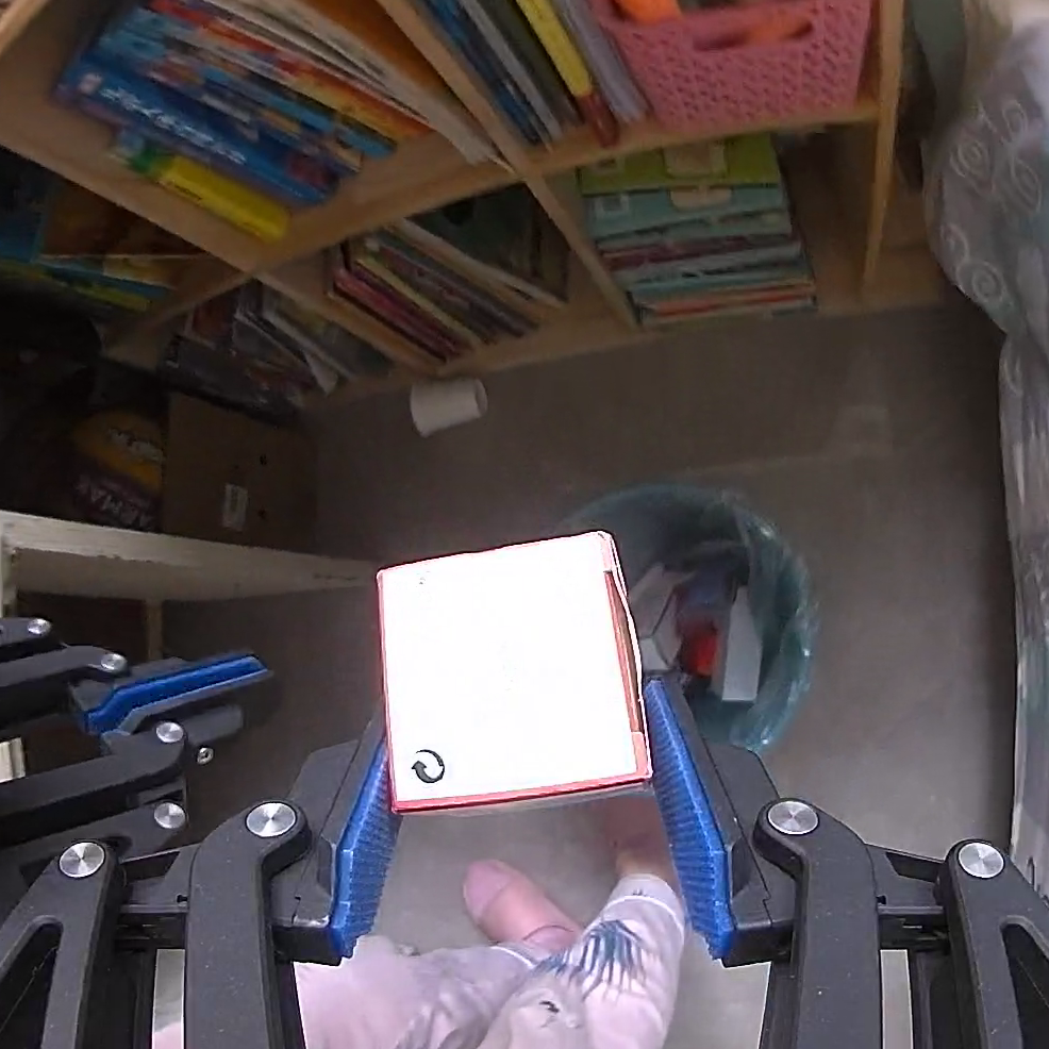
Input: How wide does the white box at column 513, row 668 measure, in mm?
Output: about 41 mm
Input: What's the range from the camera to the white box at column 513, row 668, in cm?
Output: about 9.9 cm
